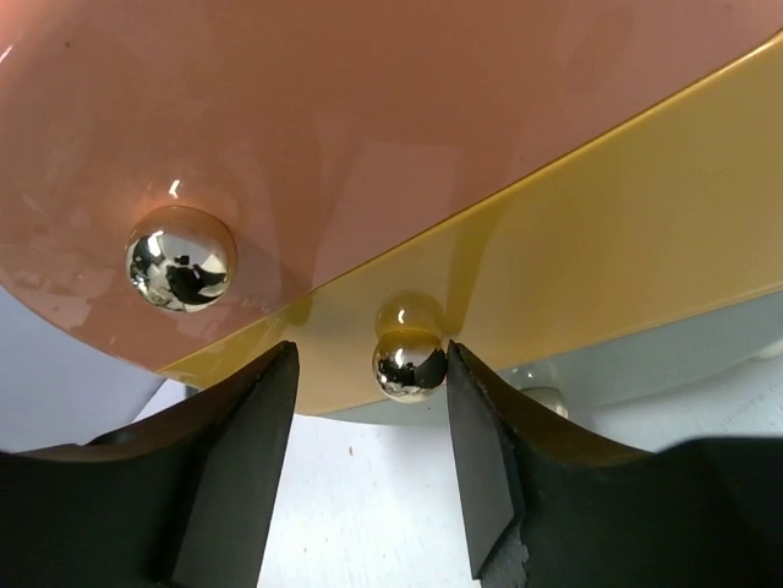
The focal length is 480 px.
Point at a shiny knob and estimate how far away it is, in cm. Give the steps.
Location: (180, 256)
Edge pixels: (181, 207), (181, 311)
Span in the image = 311 - 207 = 104 px
Real span ≈ 2.2 cm
Depth = focal length × real span / span in the image = 480 × 2.2 / 104 = 10.2 cm
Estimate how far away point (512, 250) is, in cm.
11.5
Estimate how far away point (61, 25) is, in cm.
8.1
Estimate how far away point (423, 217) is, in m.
0.109
